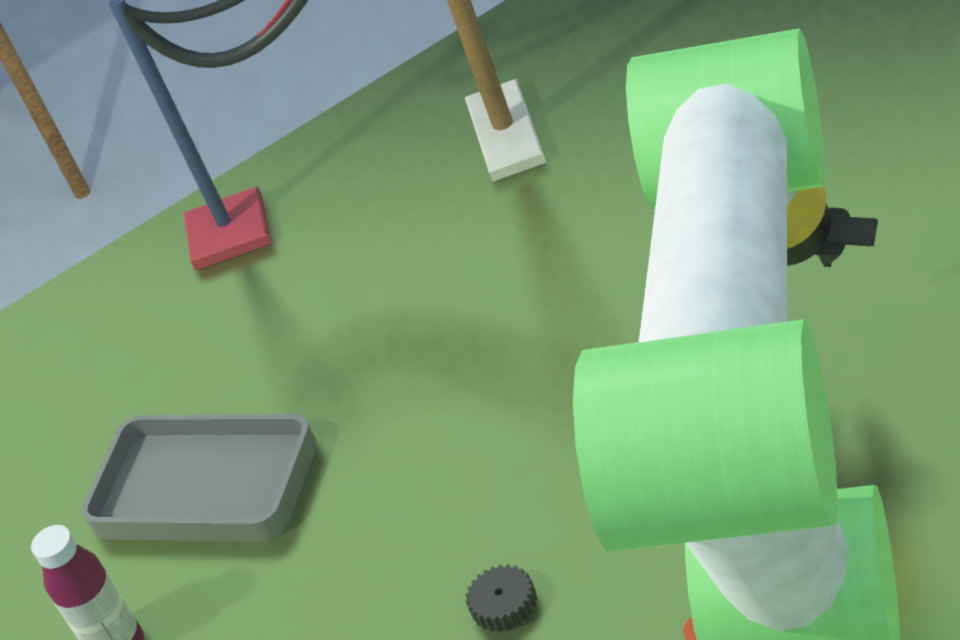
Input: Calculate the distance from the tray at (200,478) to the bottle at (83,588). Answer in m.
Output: 0.2
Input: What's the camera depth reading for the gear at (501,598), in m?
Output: 1.6
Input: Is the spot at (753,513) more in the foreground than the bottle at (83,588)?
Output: yes
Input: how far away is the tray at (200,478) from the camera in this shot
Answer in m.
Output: 1.8
